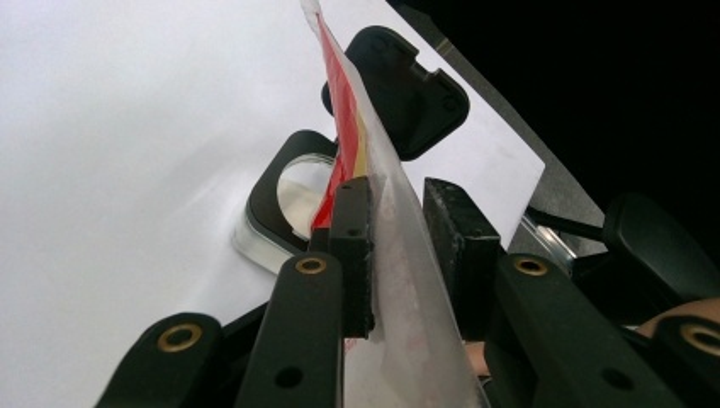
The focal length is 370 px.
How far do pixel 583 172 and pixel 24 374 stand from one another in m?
1.418

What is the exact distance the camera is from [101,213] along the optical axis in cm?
24.0

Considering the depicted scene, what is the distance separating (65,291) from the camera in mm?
220

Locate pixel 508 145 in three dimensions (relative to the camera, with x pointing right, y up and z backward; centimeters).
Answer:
(17.7, 7.0, -43.8)

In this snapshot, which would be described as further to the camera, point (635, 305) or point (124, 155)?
point (635, 305)

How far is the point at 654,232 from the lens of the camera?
353mm

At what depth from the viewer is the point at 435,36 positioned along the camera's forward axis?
3.925 feet

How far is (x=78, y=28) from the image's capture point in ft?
0.885

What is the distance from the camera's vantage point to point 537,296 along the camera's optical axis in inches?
2.63

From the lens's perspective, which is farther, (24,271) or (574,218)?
(574,218)

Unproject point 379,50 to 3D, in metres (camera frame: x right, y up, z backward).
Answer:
(0.010, 0.077, -0.185)

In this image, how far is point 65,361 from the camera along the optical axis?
0.210 m

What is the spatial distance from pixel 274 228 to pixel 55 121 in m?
0.176

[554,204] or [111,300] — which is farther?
[554,204]

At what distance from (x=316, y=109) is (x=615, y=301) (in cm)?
35.7

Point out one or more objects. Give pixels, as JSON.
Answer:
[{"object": "small round clear container", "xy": [282, 204]}, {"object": "bag", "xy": [399, 255]}]

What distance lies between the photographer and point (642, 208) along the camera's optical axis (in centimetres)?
36.0

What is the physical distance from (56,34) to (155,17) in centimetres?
6.9
